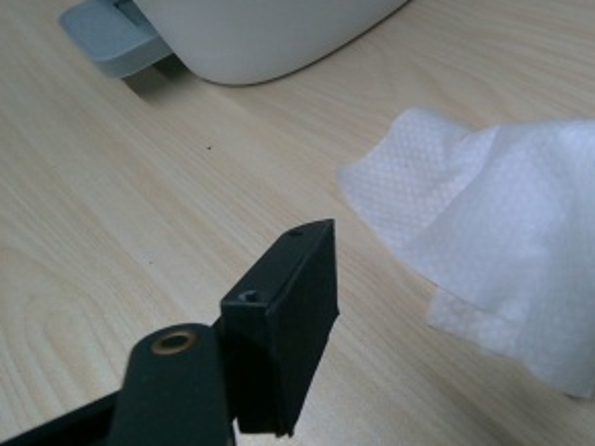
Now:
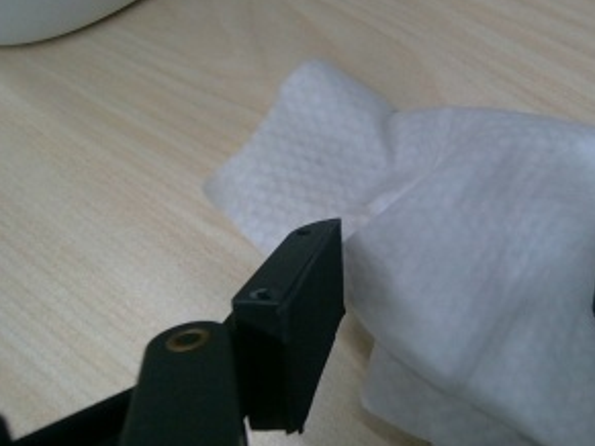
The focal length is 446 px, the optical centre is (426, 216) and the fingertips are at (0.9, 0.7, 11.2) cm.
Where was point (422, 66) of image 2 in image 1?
[495, 94]
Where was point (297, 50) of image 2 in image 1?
[415, 85]
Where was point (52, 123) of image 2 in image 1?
[264, 124]
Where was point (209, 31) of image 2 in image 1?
[360, 75]
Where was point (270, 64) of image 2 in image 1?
[398, 92]
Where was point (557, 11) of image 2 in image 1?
[587, 61]
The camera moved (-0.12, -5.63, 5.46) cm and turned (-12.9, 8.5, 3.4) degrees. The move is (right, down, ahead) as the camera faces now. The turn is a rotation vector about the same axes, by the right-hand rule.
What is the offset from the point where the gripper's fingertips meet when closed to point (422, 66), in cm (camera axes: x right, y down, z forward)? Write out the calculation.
Same point in image 1: (495, 94)
Lens distortion: small
Corrected for the turn = (495, 94) rotated by (12.9, -8.5, -3.4) degrees = (420, -23)
Parallax in y = -23 - 66 = -89 px
Pixels from centre = -23 - 216 = -239 px
Depth = (focal length × move down - pixels from centre × move ahead) / parallax = (446 × (-5.63) - (-239) × 5.46) / (-89) = (-2510.98 - (-1304.94)) / (-89) = -1206.04 / (-89) = 13.6 cm
Right of the camera = (x - centre x) × depth / focal length = (422 - 426) × 13.6 / 446 = -0.1 cm
Down from the camera = (y - centre y) × depth / focal length = (66 - 216) × 13.6 / 446 = -4.6 cm
From the fingertips = (right, down, depth) - fingertips = (-0.1, -4.6, 13.6) - (0.9, 0.7, 11.2) = (-1.0, -5.3, 2.4) cm
Is that point where the fingertips would close? no
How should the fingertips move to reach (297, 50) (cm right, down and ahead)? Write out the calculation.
Same point in image 1: (415, 85)
Lens distortion: small
Corrected for the turn = (415, 85) rotated by (12.9, -8.5, -3.4) degrees = (331, -34)
Parallax in y = -34 - 50 = -84 px
Pixels from centre = -34 - 216 = -250 px
Depth = (focal length × move down - pixels from centre × move ahead) / parallax = (446 × (-5.63) - (-250) × 5.46) / (-84) = (-2510.98 - (-1365)) / (-84) = -1145.98 / (-84) = 13.6 cm
Right of the camera = (x - centre x) × depth / focal length = (297 - 426) × 13.6 / 446 = -3.9 cm
Down from the camera = (y - centre y) × depth / focal length = (50 - 216) × 13.6 / 446 = -5.1 cm
From the fingertips = (right, down, depth) - fingertips = (-3.9, -5.1, 13.6) - (0.9, 0.7, 11.2) = (-4.8, -5.8, 2.4) cm
Is that point where the fingertips would close? no
